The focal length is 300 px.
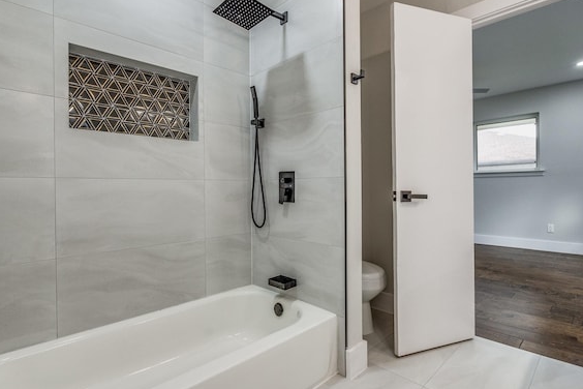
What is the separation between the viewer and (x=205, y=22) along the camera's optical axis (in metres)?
1.90

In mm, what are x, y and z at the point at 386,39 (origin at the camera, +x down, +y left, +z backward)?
(-1314, -802, -2542)

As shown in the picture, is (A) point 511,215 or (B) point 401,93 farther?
(A) point 511,215

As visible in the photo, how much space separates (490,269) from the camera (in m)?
3.71

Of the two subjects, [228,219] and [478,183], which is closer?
[228,219]

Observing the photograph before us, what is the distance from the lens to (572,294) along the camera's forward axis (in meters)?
2.83

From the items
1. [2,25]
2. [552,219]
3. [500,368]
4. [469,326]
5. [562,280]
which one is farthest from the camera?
[552,219]

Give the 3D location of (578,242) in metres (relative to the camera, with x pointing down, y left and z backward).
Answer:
(0.68, -4.07, -4.33)

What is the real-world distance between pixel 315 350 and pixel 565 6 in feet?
11.5

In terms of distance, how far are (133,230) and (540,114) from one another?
5.79 metres

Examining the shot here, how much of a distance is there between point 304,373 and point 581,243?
16.2 ft

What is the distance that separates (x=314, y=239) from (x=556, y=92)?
505cm

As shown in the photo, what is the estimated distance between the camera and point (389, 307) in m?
2.54

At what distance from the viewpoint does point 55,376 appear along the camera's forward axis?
1318 millimetres

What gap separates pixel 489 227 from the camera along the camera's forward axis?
519cm

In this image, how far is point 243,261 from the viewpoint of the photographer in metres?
2.15

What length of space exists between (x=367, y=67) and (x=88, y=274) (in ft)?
8.48

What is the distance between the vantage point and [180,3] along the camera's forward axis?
178 cm

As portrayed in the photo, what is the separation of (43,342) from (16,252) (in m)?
0.43

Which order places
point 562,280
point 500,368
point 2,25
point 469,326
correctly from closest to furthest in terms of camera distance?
point 2,25
point 500,368
point 469,326
point 562,280

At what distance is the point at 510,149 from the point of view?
5017mm

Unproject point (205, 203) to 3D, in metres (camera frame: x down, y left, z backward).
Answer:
(0.06, 0.56, -1.92)

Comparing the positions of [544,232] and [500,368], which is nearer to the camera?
[500,368]
